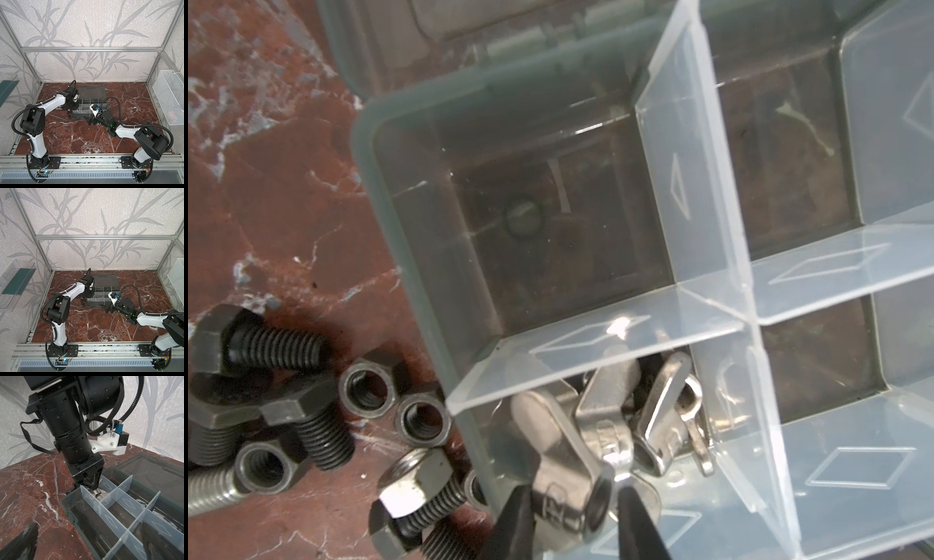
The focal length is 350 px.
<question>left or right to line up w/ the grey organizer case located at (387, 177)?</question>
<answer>left</answer>
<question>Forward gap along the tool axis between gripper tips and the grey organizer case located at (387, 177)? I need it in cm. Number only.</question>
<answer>2.6</answer>
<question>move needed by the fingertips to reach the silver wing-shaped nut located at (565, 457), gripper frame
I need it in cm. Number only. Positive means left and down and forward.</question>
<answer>[0.4, -0.6, 1.2]</answer>
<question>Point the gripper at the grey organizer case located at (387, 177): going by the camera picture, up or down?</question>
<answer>up</answer>
